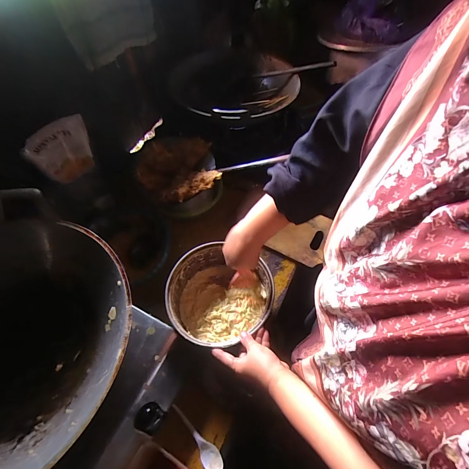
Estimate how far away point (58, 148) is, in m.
0.580
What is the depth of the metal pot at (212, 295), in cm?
56.9
